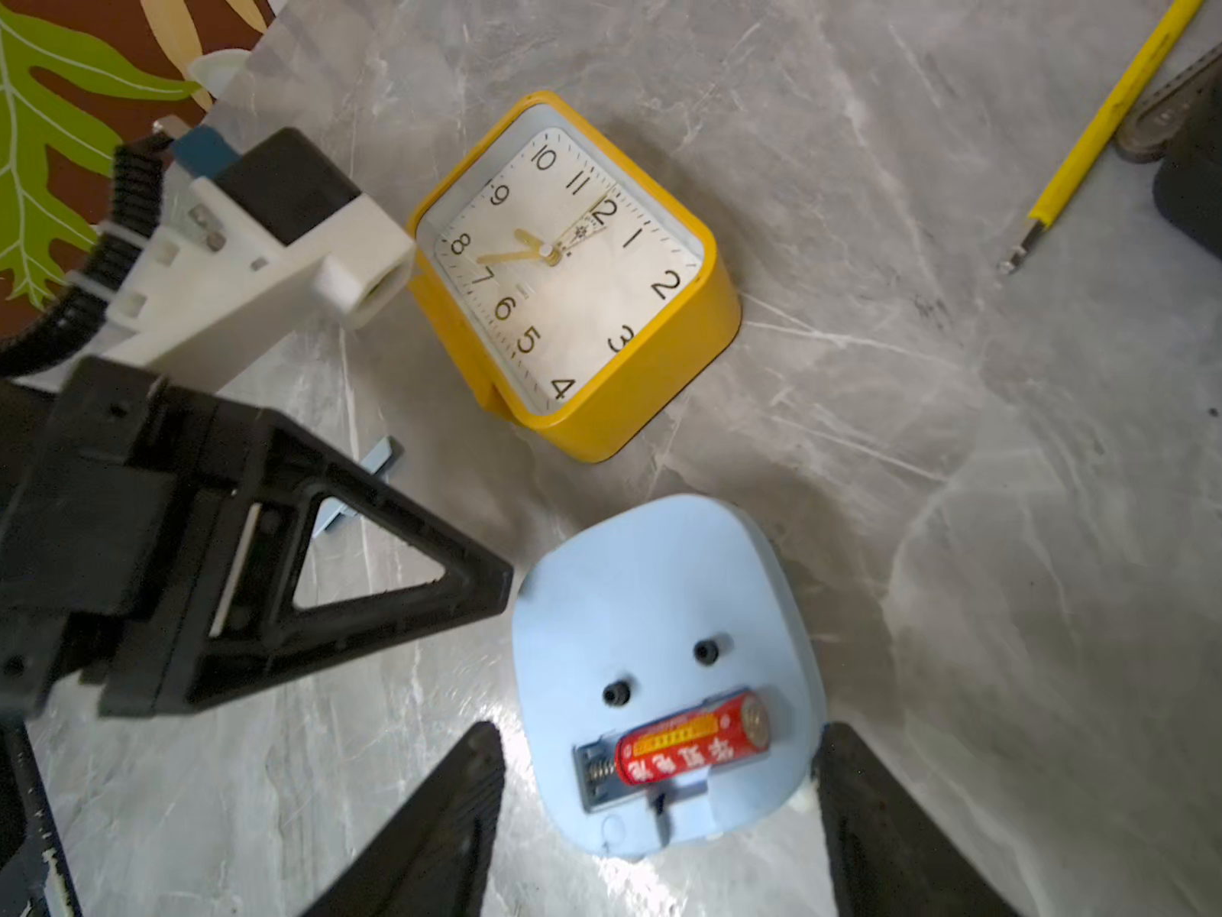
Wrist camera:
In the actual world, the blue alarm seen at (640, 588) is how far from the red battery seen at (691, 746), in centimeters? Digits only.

4.4

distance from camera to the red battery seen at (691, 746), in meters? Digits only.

0.134

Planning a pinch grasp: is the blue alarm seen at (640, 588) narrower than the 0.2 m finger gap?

yes

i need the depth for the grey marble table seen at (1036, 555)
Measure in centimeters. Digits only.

16.2

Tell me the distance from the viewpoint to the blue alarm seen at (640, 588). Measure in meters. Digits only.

0.161

